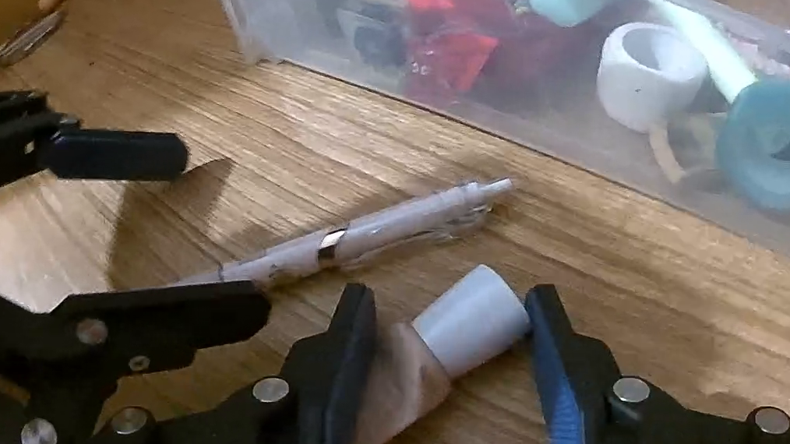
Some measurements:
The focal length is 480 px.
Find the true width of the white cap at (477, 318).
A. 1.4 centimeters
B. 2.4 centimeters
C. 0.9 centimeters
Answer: B
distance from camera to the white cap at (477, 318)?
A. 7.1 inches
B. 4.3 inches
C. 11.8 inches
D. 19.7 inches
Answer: B
